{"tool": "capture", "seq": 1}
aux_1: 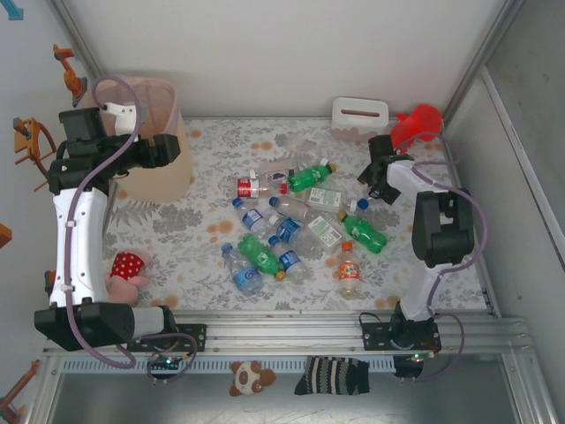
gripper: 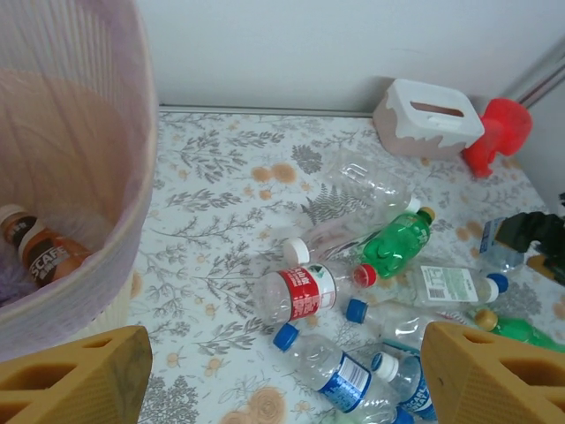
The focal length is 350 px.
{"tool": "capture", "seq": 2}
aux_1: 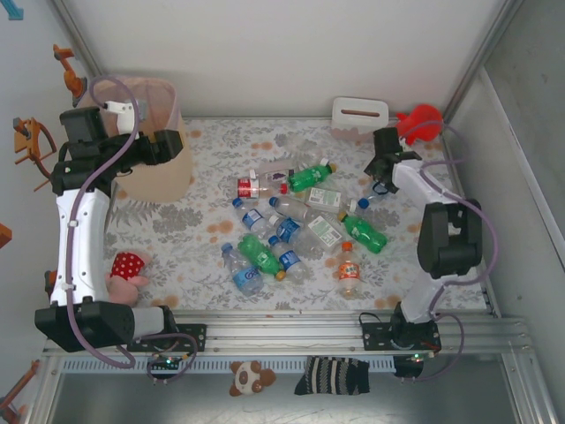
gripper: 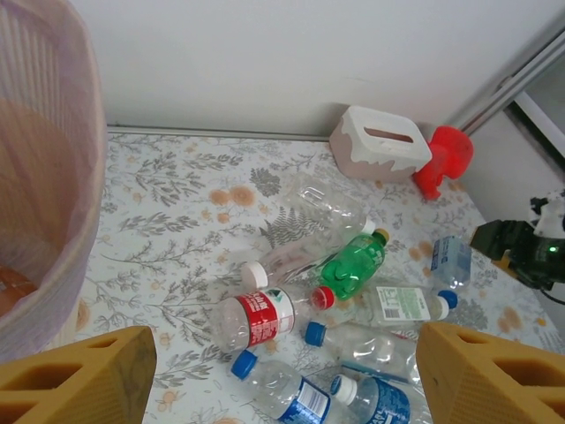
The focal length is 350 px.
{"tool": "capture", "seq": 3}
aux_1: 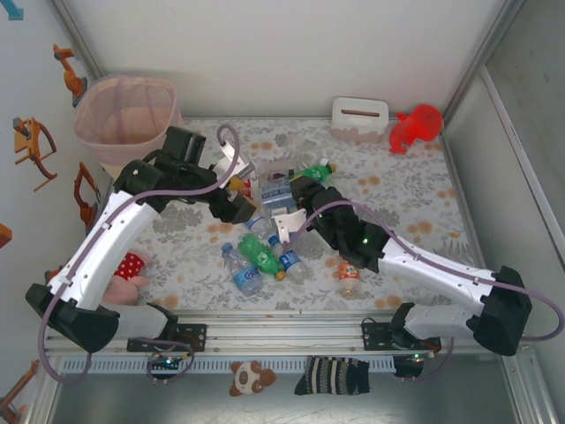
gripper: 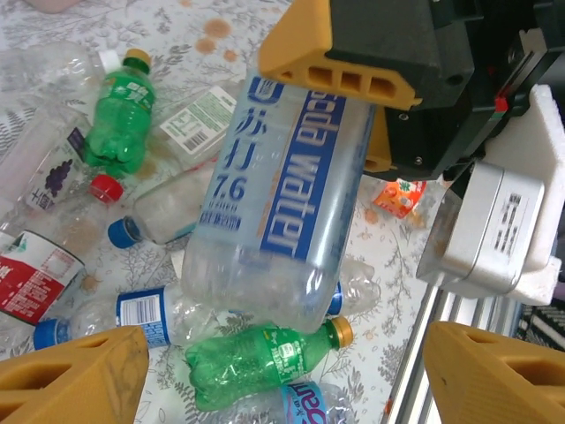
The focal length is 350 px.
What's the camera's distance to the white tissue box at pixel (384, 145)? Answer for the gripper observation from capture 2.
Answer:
670 mm.
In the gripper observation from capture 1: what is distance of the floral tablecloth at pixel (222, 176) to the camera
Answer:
531 mm.
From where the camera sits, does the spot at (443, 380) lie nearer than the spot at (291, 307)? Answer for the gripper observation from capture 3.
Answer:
Yes.
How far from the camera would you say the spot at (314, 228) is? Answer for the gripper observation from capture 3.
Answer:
120 mm.
